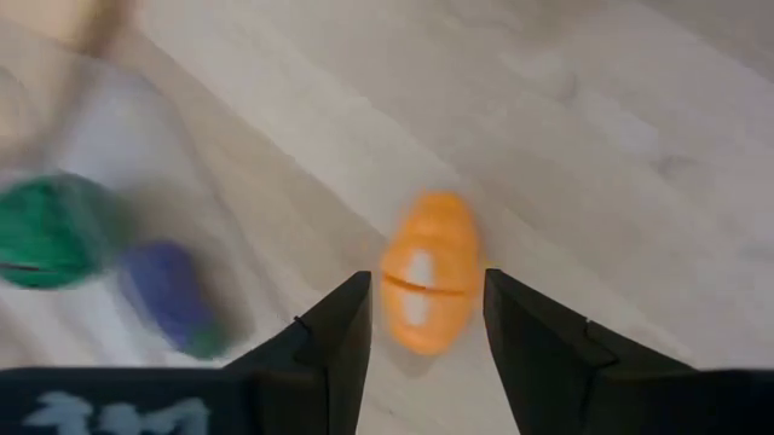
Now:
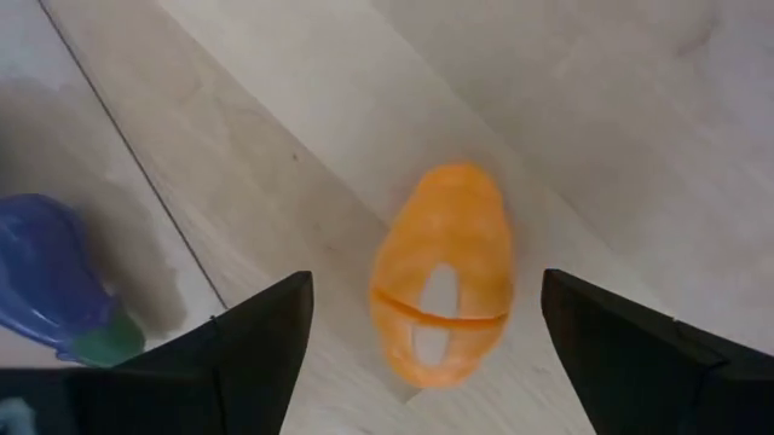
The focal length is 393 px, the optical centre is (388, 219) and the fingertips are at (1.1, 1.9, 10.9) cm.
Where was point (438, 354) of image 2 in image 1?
[422, 315]
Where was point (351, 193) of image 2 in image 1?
[362, 220]
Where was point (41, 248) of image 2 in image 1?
[172, 276]
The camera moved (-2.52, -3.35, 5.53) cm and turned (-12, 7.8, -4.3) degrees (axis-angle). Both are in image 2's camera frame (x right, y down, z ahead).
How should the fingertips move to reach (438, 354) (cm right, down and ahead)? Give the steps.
Same point in image 1: (422, 315)
Lens distortion: small
Without the rotation = (422, 315) rotated by (12, -7.8, 4.3) degrees = (364, 231)
Shift in y = 231 - 354 = -123 px
Pixels from centre = 231 - 219 = 12 px
Depth = (focal length × move down - pixels from centre × move ahead) / shift = (393 × (-3.35) - 12 × 5.53) / (-123) = (-1316.55 - 66.36) / (-123) = -1382.91 / (-123) = 11.2 cm
Right of the camera = (x - centre x) × depth / focal length = (438 - 388) × 11.2 / 393 = 1.4 cm
Down from the camera = (y - centre y) × depth / focal length = (354 - 219) × 11.2 / 393 = 3.8 cm
From the fingertips = (right, down, depth) - fingertips = (1.4, 3.8, 11.2) - (1.1, 1.9, 10.9) = (0.3, 1.9, 0.3) cm
Is that point where the fingertips would close? no
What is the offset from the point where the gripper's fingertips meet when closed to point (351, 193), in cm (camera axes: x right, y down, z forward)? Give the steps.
Same point in image 1: (362, 220)
Lens distortion: small
Without the rotation = (362, 220) rotated by (12, -7.8, 4.3) degrees = (309, 132)
Shift in y = 132 - 193 = -61 px
Pixels from centre = 132 - 219 = -87 px
Depth = (focal length × move down - pixels from centre × move ahead) / shift = (393 × (-3.35) - (-87) × 5.53) / (-61) = (-1316.55 - (-481.11)) / (-61) = -835.44 / (-61) = 13.7 cm
Right of the camera = (x - centre x) × depth / focal length = (351 - 388) × 13.7 / 393 = -1.3 cm
Down from the camera = (y - centre y) × depth / focal length = (193 - 219) × 13.7 / 393 = -0.9 cm
From the fingertips = (right, down, depth) - fingertips = (-1.3, -0.9, 13.7) - (1.1, 1.9, 10.9) = (-2.4, -2.8, 2.8) cm
Is that point where the fingertips would close? no
